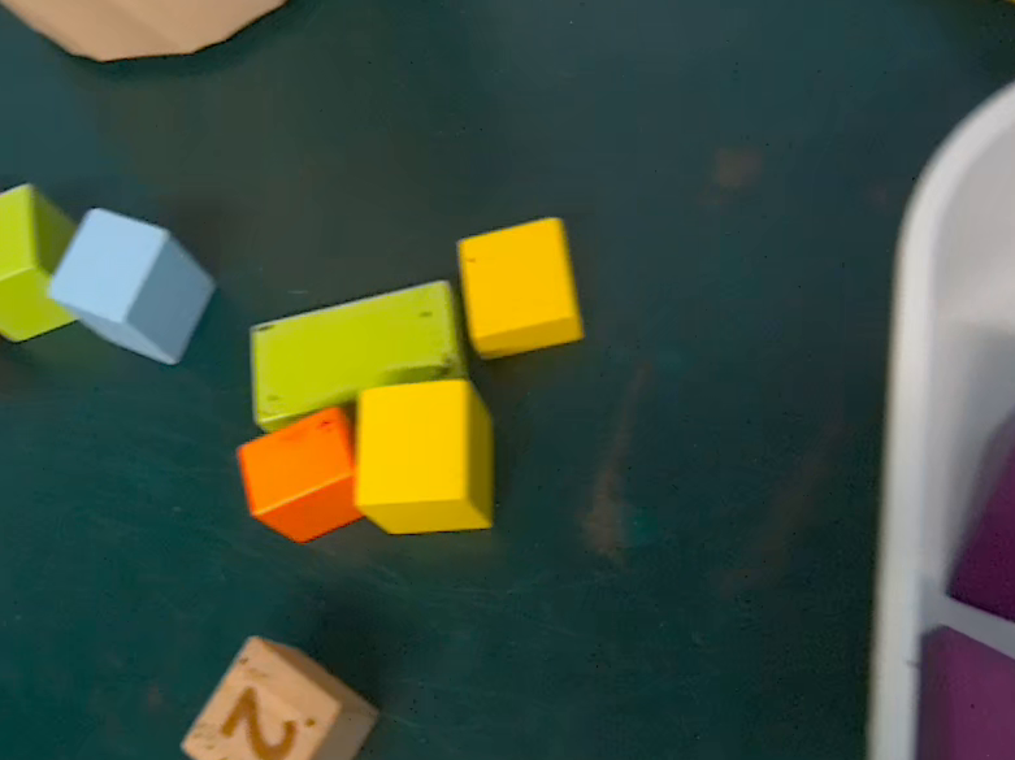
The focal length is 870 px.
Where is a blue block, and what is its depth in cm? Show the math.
Location: (128, 286)
Edges: (106, 338), (159, 229)
Size in the image = √((159 - 106)² + (338 - 229)²) = 121 px
True size ≈ 3.4 cm
Distance from the camera = focal length × true size / size in the image = 870 × 3.4 / 121 = 24.4 cm
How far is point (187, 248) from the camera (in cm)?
29.4
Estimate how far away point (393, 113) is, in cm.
29.1
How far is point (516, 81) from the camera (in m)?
0.284
